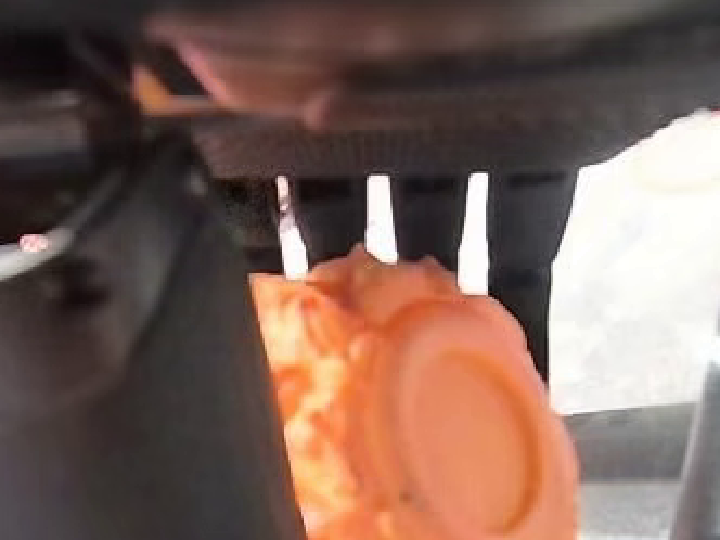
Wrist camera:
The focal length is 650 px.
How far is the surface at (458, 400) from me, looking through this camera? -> about 4.0 in
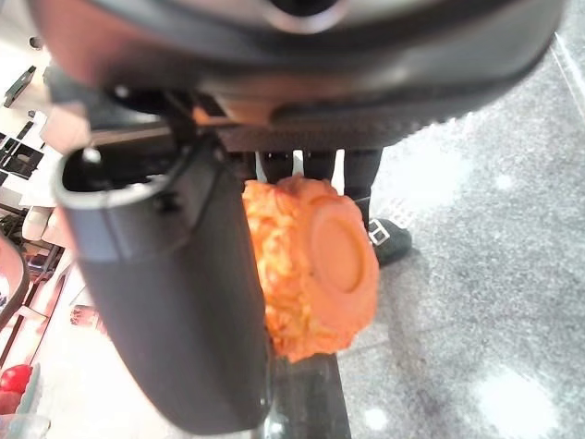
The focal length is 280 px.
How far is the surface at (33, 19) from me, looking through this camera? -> about 1.6 in
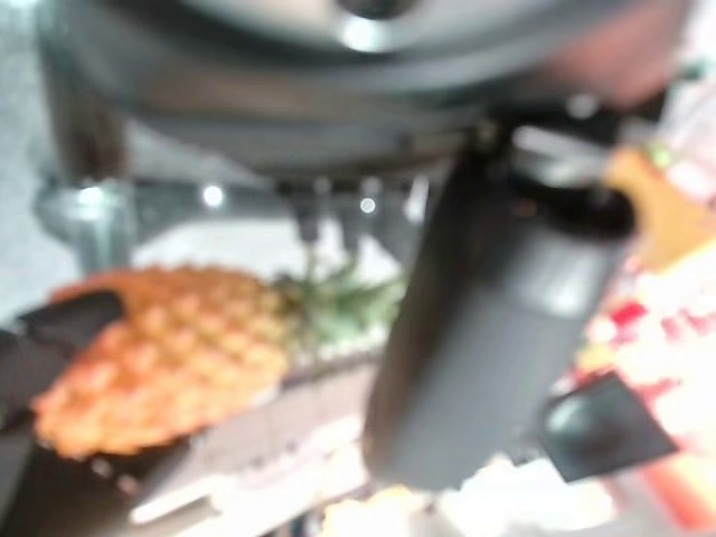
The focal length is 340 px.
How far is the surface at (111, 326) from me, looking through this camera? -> about 3.9 in
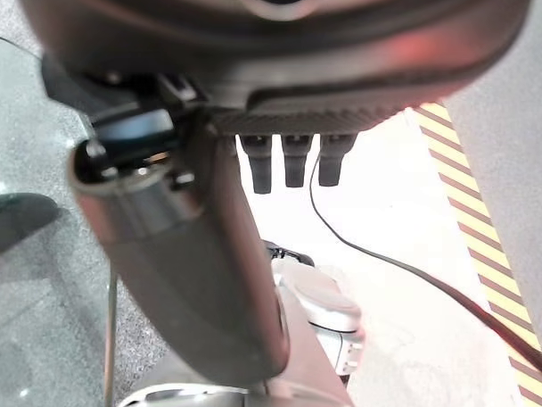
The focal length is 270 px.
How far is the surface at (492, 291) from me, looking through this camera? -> about 19.8 in
